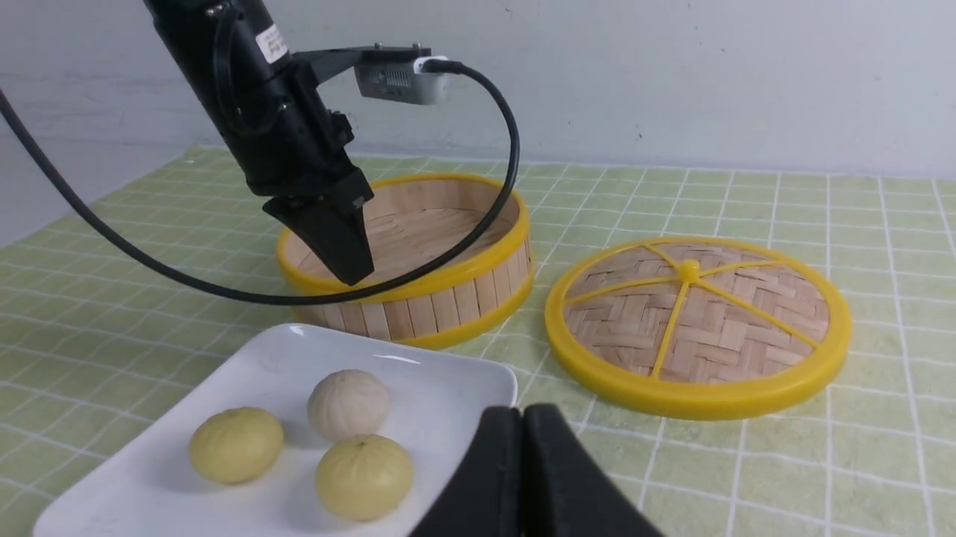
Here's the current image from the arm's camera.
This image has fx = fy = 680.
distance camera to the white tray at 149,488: 17 inches.
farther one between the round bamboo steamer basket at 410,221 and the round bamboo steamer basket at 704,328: The round bamboo steamer basket at 410,221.
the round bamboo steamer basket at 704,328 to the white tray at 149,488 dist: 15 inches.
